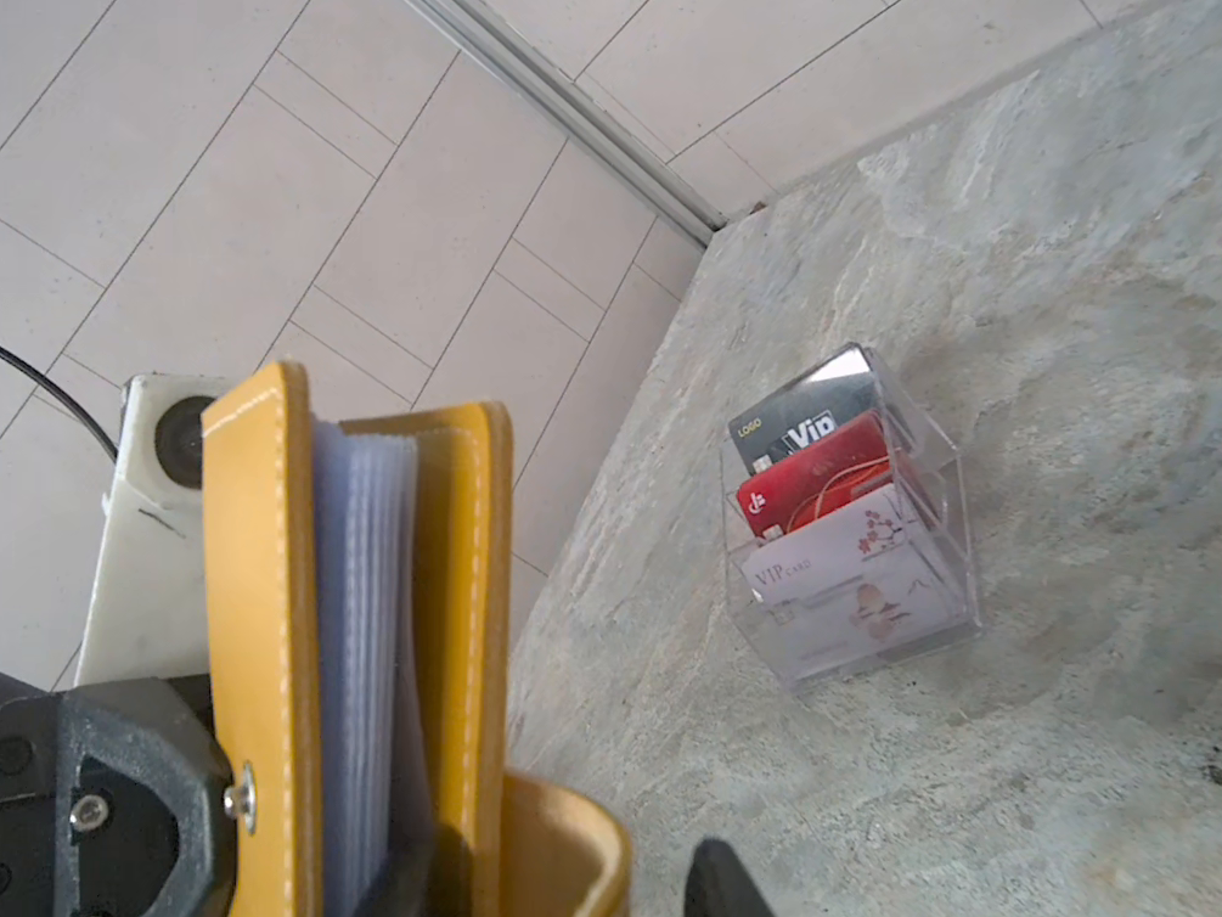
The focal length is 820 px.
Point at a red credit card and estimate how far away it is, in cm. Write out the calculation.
Pixel: (842, 468)
Endpoints: (745, 521), (885, 441)
Size in the image = √((885 − 745)² + (521 − 441)²) = 161 px
Actual size ≈ 8.2 cm
Depth = focal length × actual size ÷ size in the image = 820 × 8.2 ÷ 161 = 41.8 cm
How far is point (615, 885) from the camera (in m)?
0.08
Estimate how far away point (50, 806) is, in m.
0.18
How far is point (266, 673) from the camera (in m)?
0.10
